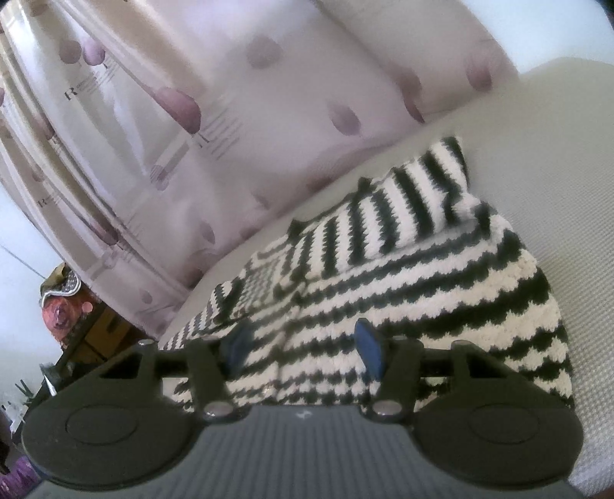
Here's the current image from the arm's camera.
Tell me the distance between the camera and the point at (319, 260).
14.4 inches.
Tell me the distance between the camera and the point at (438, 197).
10.5 inches.
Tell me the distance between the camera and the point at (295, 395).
8.1 inches.
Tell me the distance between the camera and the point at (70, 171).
27.7 inches.
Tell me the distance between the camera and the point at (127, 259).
34.9 inches.
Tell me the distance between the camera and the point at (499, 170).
9.6 inches.
